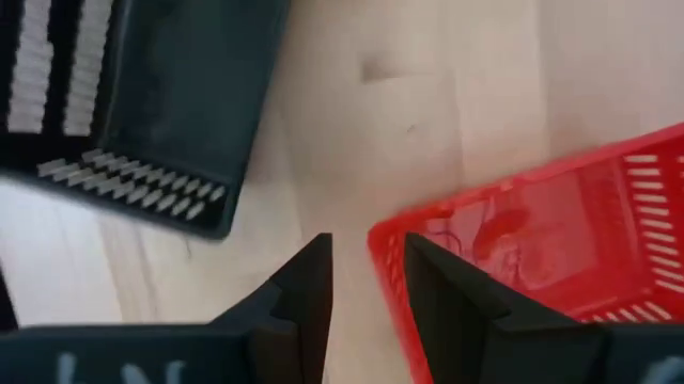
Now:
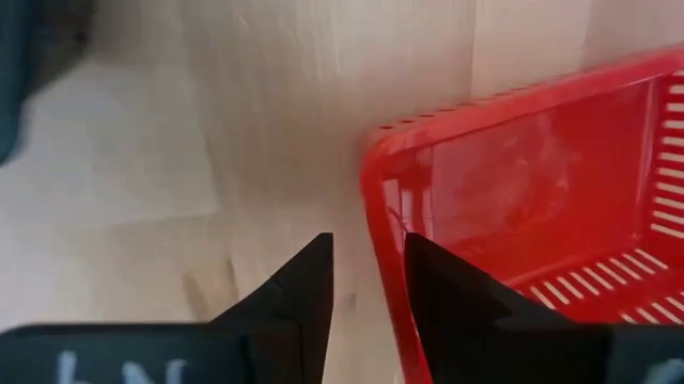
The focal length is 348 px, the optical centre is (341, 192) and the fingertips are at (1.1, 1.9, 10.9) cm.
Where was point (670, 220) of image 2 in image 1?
[669, 276]
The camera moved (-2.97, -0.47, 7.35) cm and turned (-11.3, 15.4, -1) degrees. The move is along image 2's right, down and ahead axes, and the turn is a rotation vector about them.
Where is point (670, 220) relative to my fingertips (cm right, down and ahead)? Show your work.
In image 1: (669, 276)
Lens distortion: small
Without the rotation = (669, 276) rotated by (11.3, -15.4, 1) degrees = (519, 201)
Parallax in x = 519 − 670 = -151 px
Pixels from centre = 519 − 341 = 178 px
Depth = (focal length × move right − pixels from centre × move ahead) ÷ parallax = (348 × (-2.97) − 178 × 7.35) ÷ (-151) = (-1033.56 − 1308.3) ÷ (-151) = -2341.86 ÷ (-151) = 15.5 cm
Right of the camera ≈ 14.9 cm
Down from the camera ≈ 1.2 cm
From the fingertips = (right, down, depth) − fingertips = (14.9, 1.2, 15.5) − (1.1, 1.9, 10.9) = (13.8, -0.7, 4.6) cm
Between the fingers? no
